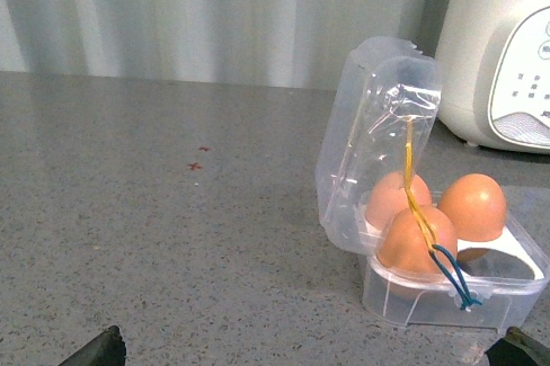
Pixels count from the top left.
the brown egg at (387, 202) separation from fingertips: 18 cm
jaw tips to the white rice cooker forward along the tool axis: 37 cm
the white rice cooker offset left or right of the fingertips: right 24 cm
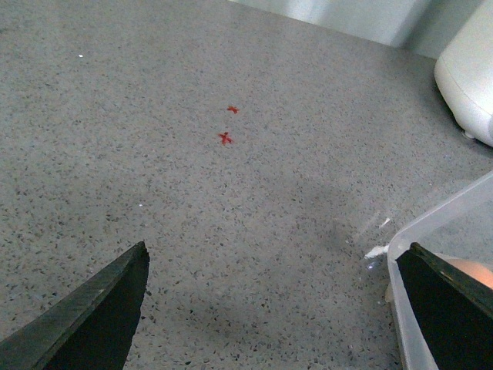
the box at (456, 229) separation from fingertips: 25 cm
